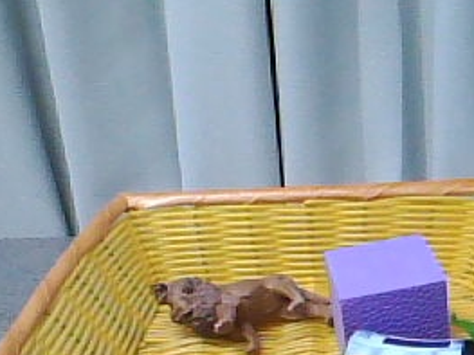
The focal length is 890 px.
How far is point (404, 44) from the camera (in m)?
0.70
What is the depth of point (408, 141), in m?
0.74
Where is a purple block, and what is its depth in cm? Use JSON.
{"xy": [388, 285], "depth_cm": 47.8}
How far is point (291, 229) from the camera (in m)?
0.61
